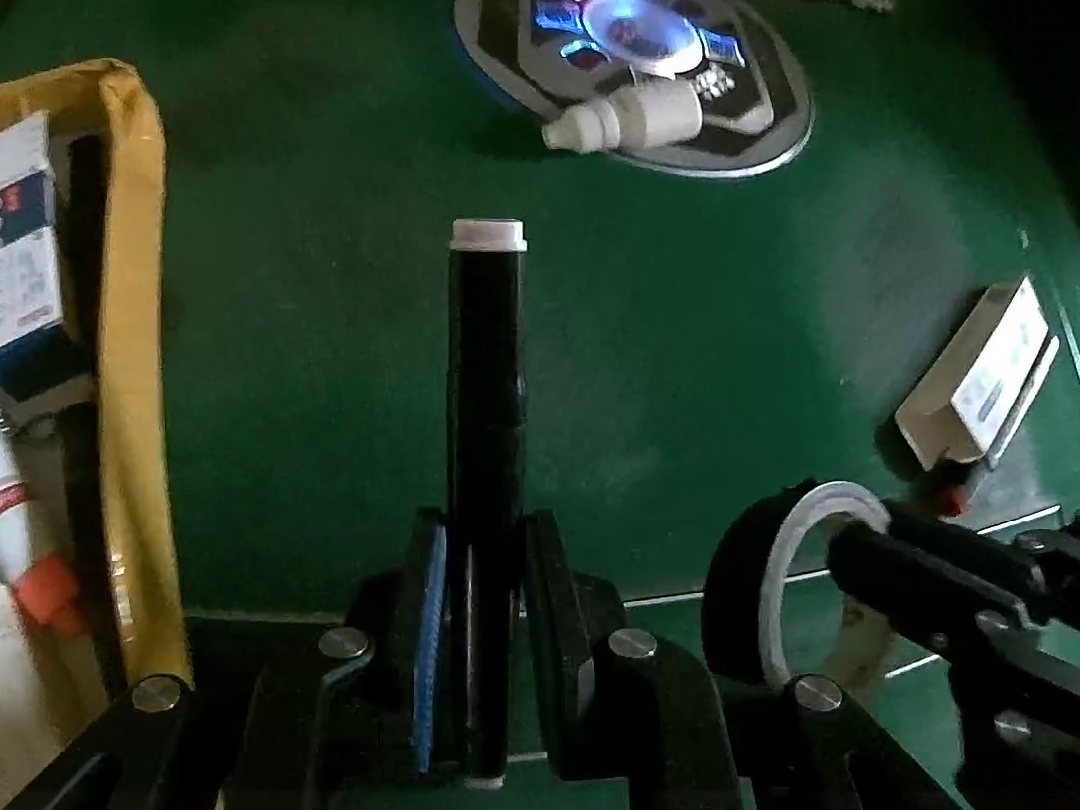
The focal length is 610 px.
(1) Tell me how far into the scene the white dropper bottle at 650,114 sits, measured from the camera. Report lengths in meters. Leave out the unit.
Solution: 0.221
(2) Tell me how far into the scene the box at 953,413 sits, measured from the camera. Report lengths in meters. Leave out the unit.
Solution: 0.198
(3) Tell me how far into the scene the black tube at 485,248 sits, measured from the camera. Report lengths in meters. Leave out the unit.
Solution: 0.105
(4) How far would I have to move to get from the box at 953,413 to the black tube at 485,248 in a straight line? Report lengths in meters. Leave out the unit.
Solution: 0.218
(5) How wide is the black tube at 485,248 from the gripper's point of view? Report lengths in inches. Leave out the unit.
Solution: 0.5
